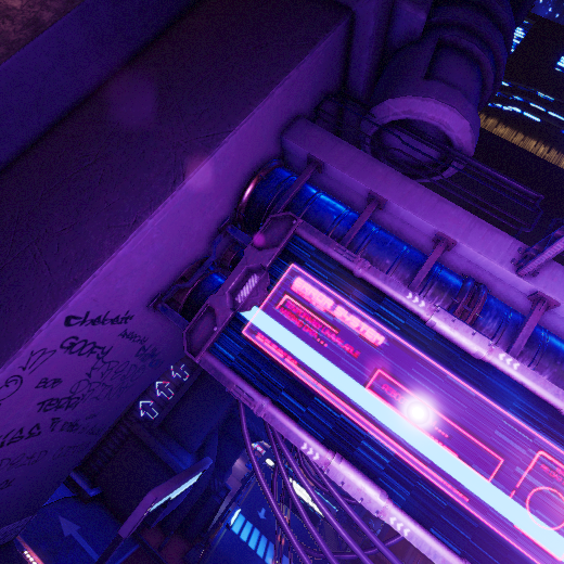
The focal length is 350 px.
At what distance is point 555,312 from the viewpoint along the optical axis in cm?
612

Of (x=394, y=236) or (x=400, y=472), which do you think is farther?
(x=394, y=236)

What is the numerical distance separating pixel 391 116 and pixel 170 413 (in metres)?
20.7

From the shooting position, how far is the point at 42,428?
666 cm

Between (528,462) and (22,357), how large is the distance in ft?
24.7

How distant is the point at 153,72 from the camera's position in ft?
21.6

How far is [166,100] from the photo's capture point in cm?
634

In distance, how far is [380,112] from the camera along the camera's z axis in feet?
24.2

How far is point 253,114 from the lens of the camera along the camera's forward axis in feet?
20.2

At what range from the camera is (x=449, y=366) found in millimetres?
5416

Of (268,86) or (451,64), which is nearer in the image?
(268,86)

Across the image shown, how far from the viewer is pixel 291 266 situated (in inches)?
242

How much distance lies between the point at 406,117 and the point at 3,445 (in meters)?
9.56

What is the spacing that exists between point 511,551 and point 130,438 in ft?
68.8

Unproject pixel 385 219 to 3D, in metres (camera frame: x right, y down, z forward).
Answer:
(2.25, -1.36, 7.42)

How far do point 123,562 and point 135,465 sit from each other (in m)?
4.49

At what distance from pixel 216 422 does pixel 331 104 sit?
19.4 meters

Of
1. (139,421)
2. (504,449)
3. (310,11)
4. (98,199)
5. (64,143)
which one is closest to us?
(504,449)

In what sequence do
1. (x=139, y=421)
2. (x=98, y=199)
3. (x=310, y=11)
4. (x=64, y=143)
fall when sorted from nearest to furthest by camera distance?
(x=98, y=199)
(x=64, y=143)
(x=310, y=11)
(x=139, y=421)

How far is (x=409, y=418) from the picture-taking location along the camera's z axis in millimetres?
5389

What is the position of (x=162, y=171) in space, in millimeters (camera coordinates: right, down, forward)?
(-1999, -1848, 5852)

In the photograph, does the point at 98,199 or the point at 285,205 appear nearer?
the point at 98,199

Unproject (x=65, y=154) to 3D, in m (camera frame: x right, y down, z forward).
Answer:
(-3.73, -2.21, 6.09)
